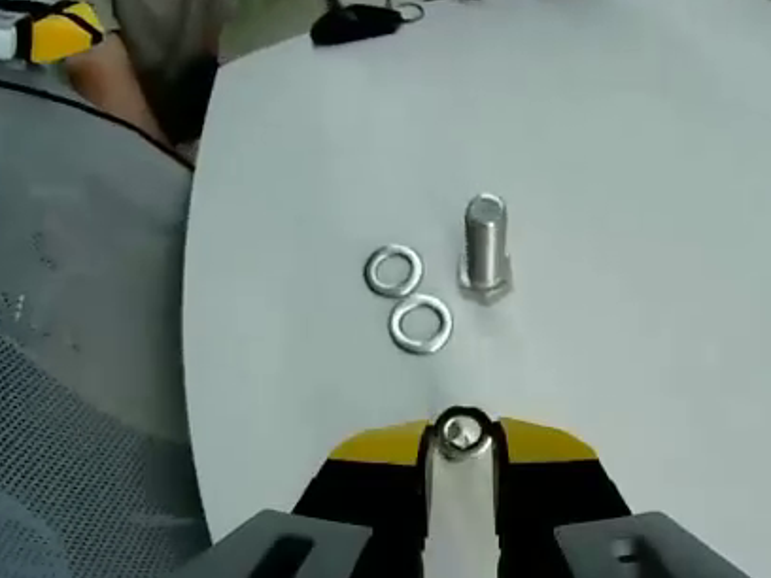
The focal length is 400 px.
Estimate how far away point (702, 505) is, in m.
0.148
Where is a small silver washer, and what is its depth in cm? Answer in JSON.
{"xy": [420, 301], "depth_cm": 22.8}
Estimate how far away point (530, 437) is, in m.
0.092
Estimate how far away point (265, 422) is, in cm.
19.2
